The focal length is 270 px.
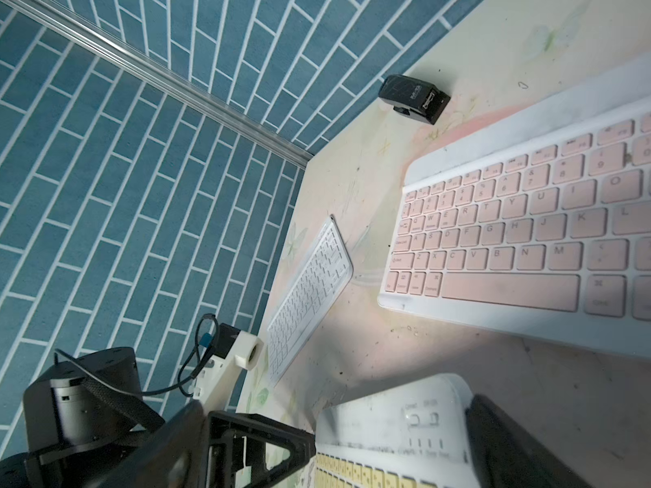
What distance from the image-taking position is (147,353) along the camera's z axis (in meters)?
0.525

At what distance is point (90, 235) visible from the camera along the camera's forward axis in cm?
51.3

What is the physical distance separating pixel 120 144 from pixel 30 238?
215 mm

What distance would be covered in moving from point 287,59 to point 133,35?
306 millimetres

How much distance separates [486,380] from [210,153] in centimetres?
65.1

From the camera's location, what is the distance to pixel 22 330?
45.4cm

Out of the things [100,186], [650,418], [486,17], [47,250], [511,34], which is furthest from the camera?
[100,186]

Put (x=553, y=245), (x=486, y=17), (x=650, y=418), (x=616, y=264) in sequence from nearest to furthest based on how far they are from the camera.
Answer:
1. (x=650, y=418)
2. (x=616, y=264)
3. (x=553, y=245)
4. (x=486, y=17)

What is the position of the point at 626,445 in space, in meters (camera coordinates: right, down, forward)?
(0.128, 0.079, 0.112)

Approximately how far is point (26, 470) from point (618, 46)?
1.526ft

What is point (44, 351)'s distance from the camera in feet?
1.512

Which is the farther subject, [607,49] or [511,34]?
[511,34]

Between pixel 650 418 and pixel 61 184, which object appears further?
pixel 61 184

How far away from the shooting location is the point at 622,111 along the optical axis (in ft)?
0.491

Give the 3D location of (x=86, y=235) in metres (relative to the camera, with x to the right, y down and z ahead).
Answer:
(-0.438, -0.014, 0.510)

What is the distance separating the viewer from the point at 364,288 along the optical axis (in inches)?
12.16

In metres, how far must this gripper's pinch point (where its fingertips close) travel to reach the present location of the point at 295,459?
0.170

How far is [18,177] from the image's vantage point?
0.480 meters

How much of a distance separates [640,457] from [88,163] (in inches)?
29.33

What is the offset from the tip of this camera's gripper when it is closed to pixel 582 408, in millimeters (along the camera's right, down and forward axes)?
(121, 19, 33)

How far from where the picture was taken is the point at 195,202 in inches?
23.82

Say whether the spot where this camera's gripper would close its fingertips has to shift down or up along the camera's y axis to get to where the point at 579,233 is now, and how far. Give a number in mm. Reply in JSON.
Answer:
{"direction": "up", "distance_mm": 59}

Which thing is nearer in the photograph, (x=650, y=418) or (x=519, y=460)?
(x=519, y=460)

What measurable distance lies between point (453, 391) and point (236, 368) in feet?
0.663

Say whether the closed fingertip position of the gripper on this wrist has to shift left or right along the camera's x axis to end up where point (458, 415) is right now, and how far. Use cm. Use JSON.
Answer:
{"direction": "right", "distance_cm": 5.1}

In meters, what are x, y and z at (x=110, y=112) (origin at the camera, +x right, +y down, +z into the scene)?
(-0.423, -0.241, 0.555)

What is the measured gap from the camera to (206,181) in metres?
0.621
